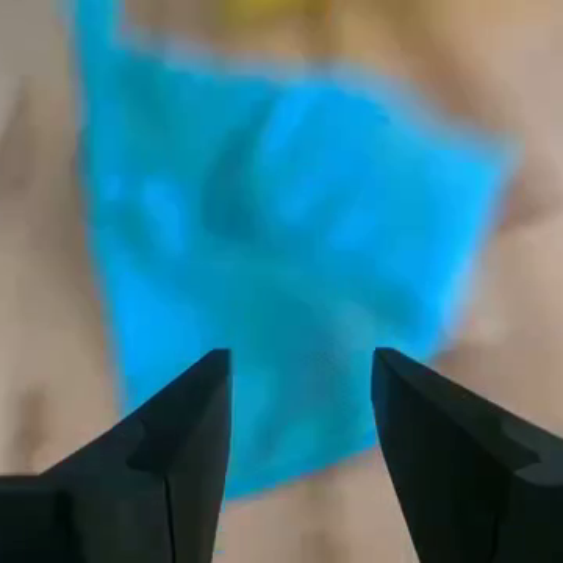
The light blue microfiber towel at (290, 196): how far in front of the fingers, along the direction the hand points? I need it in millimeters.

about 170 mm

